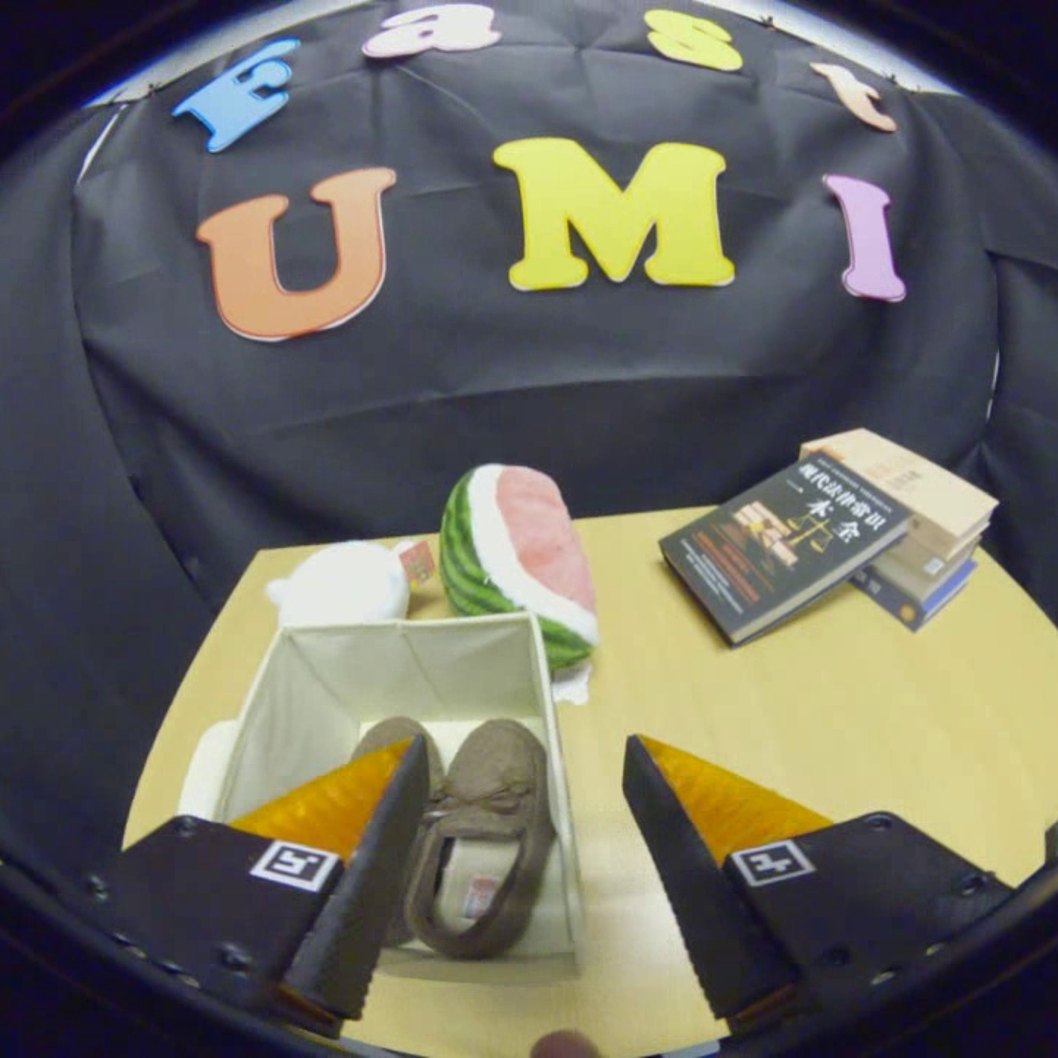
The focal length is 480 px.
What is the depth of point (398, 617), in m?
0.48
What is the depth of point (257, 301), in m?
0.56
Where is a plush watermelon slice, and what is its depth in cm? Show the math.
Pixel: (510, 541)
Opposite edges: (444, 587), (582, 552)
Span in pixels = sqrt((582 - 444)^2 + (587 - 552)^2) = 142 px
Real span ≈ 13.9 cm
Depth = focal length * real span / span in pixels = 480 * 13.9 / 142 = 47.0 cm
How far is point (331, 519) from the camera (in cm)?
77.7
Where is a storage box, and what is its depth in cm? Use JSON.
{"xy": [451, 673], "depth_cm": 34.6}
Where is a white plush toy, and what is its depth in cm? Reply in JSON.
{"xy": [347, 585], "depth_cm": 45.2}
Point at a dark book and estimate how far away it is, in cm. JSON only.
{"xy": [779, 545], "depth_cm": 48.8}
